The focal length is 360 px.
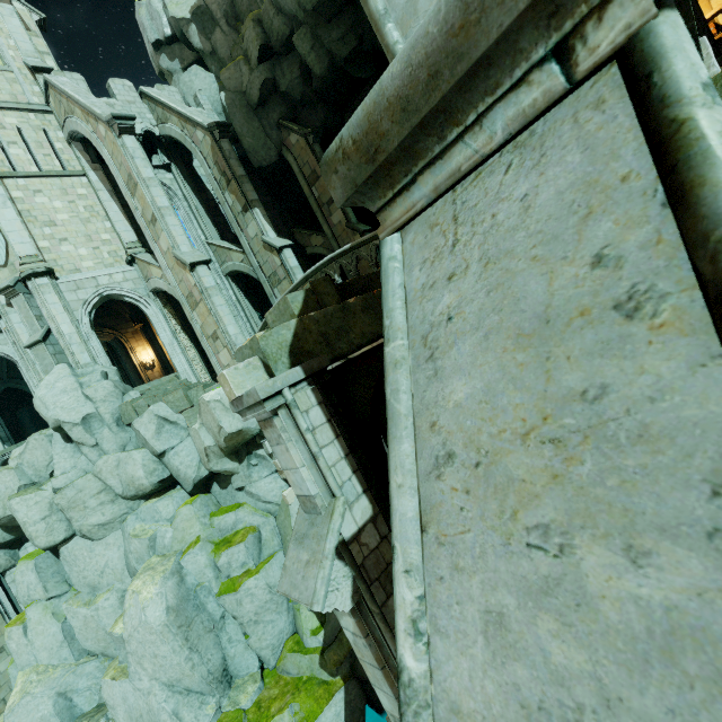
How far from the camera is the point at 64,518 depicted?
48.2 ft

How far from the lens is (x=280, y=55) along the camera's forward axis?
67.2 feet

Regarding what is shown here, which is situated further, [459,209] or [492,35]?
[459,209]

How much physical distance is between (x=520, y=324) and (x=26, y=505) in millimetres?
20178

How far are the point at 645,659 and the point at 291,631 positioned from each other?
1679 cm

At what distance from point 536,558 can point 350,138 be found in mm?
1167

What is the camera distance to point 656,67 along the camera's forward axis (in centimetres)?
62

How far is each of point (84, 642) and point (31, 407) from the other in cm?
2067

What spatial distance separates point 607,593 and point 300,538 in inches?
177

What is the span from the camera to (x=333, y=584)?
4020 mm

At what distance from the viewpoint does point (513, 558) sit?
70 centimetres

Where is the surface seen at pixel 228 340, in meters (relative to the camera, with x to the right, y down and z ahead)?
(-5.23, -0.82, 14.24)

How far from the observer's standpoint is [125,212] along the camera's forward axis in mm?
18891

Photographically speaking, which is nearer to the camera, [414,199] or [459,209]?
[459,209]

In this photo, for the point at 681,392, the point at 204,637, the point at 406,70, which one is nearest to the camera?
the point at 681,392

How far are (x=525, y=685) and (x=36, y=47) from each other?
1208 inches

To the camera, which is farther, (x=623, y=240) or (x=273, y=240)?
(x=273, y=240)

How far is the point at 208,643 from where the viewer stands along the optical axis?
41.7 feet

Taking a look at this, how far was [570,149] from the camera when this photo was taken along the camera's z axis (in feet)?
2.49

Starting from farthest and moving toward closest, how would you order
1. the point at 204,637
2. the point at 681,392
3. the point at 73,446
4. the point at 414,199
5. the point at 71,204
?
the point at 71,204
the point at 73,446
the point at 204,637
the point at 414,199
the point at 681,392

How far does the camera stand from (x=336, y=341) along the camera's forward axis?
17.0 ft

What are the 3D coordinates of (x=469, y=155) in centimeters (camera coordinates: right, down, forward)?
(28, -52, 92)

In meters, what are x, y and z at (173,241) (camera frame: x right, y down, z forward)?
(-7.50, -4.75, 14.42)
